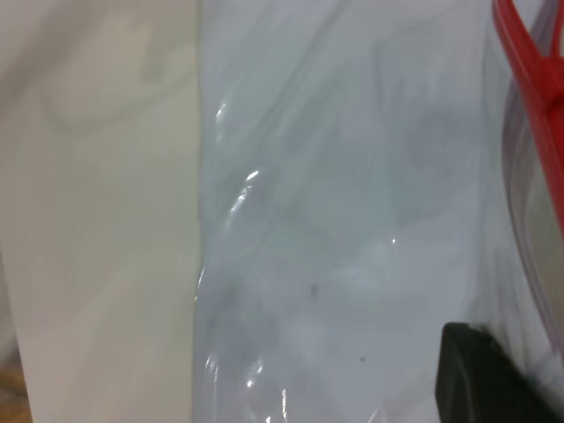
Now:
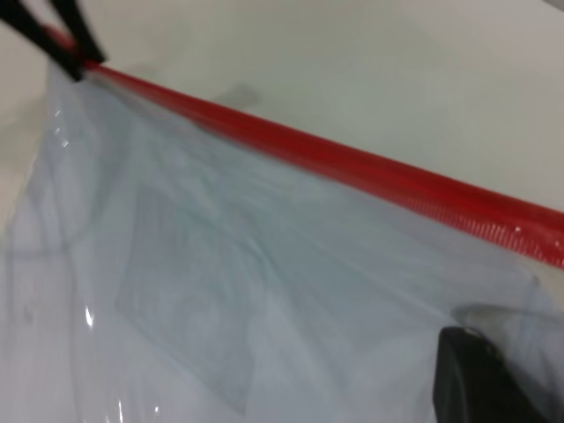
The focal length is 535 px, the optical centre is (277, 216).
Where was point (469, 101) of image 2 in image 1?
out of view
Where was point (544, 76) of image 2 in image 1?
out of view
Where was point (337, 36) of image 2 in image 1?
out of view
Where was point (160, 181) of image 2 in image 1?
out of view
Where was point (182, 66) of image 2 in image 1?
out of view
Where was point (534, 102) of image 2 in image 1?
out of view
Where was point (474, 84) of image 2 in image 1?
out of view
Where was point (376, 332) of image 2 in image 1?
out of view
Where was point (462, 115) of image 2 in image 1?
out of view
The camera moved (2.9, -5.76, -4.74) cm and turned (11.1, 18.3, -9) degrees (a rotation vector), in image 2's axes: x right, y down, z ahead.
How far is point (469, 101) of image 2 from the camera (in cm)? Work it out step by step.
Same point in image 1: out of view, so can't triangulate
Depth by eye ≈ 31.5 cm
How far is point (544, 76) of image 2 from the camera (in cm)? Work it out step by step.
Same point in image 1: out of view, so can't triangulate
Depth by eye ≈ 31.2 cm
